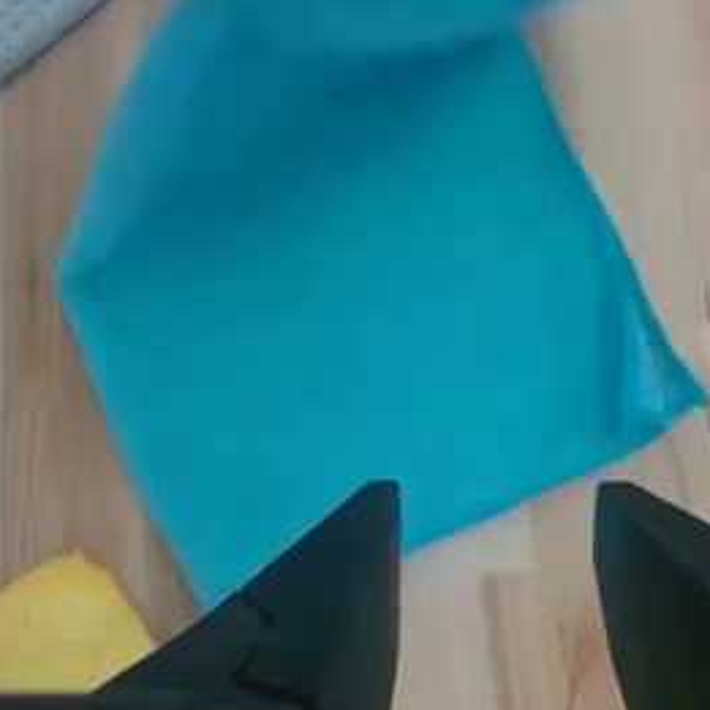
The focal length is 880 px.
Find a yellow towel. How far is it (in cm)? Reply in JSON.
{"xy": [50, 637], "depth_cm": 26.3}
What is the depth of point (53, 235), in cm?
30.1
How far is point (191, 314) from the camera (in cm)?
30.1
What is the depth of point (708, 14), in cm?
38.3
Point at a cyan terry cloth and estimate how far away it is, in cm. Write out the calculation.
Location: (360, 306)
Edge pixels: (75, 327), (583, 172)
Size in pixels = sqrt((583 - 75)^2 + (327 - 172)^2) = 531 px
True size ≈ 19.8 cm
Distance from the camera = focal length * true size / size in pixels = 880 * 19.8 / 531 = 32.8 cm
